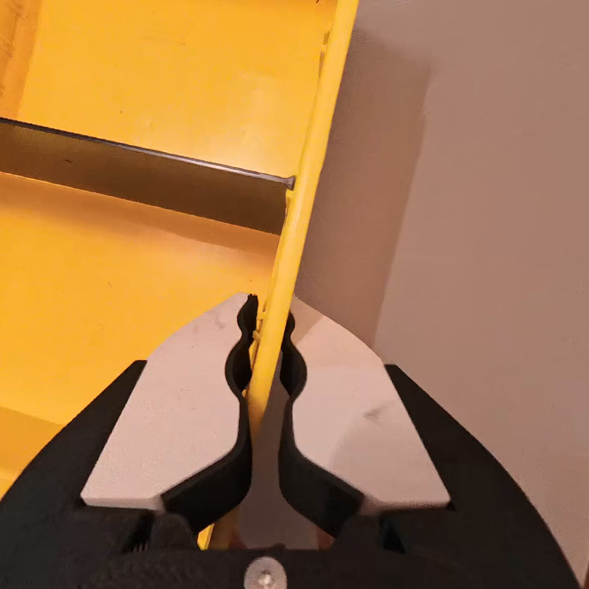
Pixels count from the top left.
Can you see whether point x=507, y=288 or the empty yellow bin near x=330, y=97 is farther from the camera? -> point x=507, y=288
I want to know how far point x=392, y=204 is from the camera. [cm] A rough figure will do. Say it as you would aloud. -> twenty-one centimetres
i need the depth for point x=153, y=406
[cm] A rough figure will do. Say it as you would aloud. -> eight centimetres
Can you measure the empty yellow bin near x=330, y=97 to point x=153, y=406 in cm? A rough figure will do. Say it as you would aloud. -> nine centimetres
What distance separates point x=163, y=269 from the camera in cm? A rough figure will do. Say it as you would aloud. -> twenty centimetres
